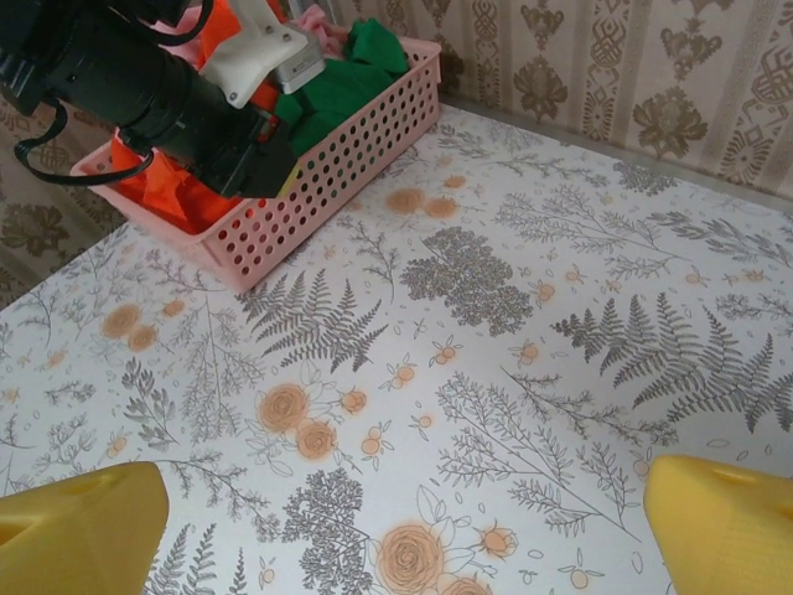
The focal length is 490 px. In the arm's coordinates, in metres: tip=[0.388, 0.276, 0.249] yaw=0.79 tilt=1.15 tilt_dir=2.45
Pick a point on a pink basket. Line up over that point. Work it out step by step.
Pink basket: pixel (335, 161)
Spot straight below the gripper: below the image
Offset right in the image ≈ -0.095 m
Offset up in the image ≈ 0.372 m
Image right, in the arm's axes = (cos(yaw), sin(yaw)) = (cos(0.79), sin(0.79)) = (0.704, 0.710)
Image up, in the arm's axes = (-sin(yaw), cos(yaw)) = (-0.710, 0.704)
Move = offset right · image right + offset up · image up = -0.095 · (0.704, 0.710) + 0.372 · (-0.710, 0.704) = (-0.331, 0.194) m
New position = tip + move = (0.388, 0.276) + (-0.331, 0.194) = (0.057, 0.470) m
Distance to move = √((-0.331)² + 0.194²) = 0.384 m
Already lined up (within 0.02 m)? 0.384 ≥ 0.02, so no
